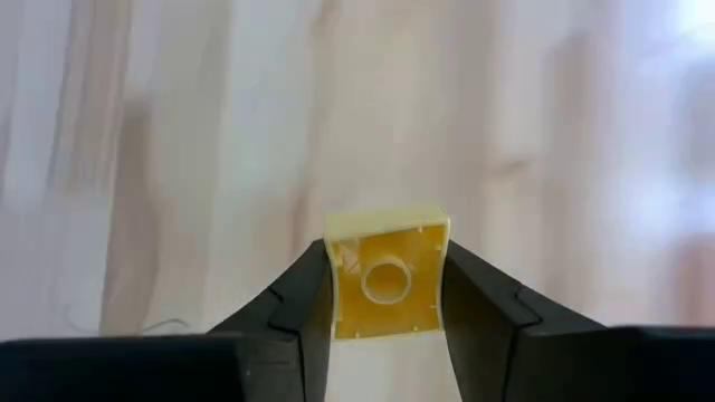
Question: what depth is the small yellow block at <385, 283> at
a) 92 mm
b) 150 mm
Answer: a) 92 mm

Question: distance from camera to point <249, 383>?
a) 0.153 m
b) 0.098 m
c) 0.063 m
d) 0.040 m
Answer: d) 0.040 m

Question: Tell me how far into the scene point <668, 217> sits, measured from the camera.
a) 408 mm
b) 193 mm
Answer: b) 193 mm

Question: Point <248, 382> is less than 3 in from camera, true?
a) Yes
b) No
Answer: a) Yes

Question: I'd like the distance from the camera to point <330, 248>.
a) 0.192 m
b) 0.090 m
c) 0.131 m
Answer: b) 0.090 m

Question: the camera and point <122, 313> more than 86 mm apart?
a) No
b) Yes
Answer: b) Yes

